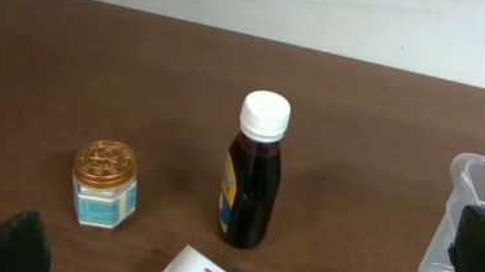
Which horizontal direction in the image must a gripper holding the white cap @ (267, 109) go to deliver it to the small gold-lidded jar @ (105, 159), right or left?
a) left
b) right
a
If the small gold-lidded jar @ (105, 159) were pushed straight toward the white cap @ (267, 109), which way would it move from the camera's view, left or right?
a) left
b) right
b
